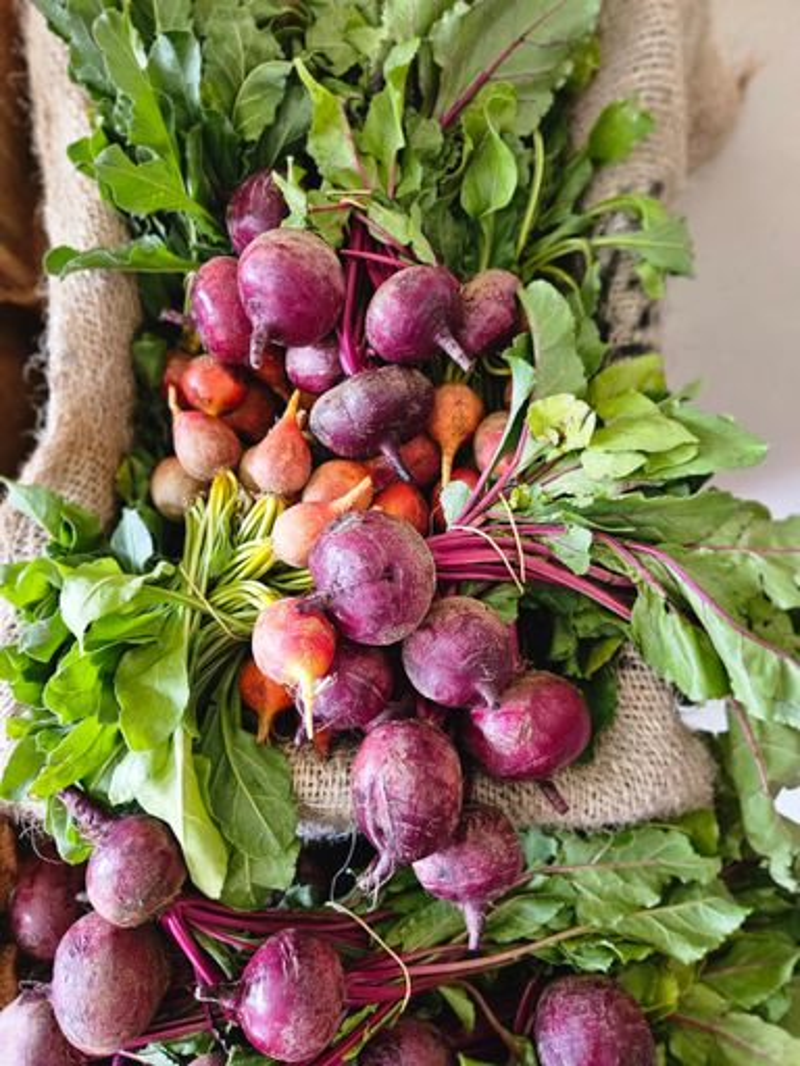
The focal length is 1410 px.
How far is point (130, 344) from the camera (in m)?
0.853
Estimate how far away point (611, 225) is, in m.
0.860
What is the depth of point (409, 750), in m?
0.677
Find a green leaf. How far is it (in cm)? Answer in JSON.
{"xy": [119, 259], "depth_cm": 80.3}
